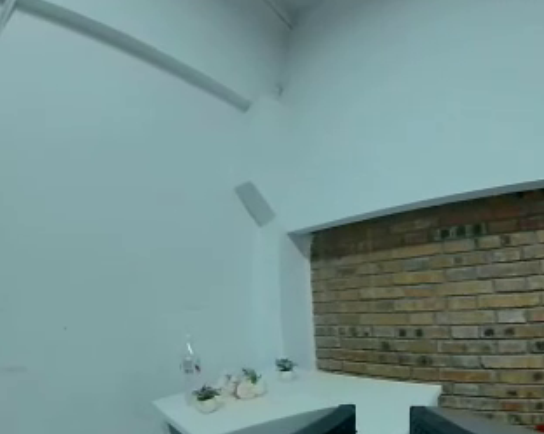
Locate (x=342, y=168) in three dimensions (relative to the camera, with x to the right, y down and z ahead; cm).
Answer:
(29.4, -22.1, 115.2)

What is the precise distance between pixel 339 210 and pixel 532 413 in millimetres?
1136

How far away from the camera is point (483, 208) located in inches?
30.53

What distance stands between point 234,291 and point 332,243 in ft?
1.690

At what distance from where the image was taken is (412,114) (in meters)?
0.955

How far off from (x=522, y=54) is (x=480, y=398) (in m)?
1.362

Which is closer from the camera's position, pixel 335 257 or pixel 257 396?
pixel 257 396

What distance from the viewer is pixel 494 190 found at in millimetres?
676

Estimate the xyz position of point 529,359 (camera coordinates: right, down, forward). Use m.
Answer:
(0.834, 0.461, 0.503)

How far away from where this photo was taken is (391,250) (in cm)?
103.3

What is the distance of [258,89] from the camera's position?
1.543 metres

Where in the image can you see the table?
(326, 403)

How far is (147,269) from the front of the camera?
1.019 metres

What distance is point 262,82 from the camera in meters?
1.575

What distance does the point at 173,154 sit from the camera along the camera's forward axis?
3.946ft

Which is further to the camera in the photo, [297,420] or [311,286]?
[311,286]

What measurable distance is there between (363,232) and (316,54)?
1117 mm

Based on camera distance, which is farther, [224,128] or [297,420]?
[224,128]
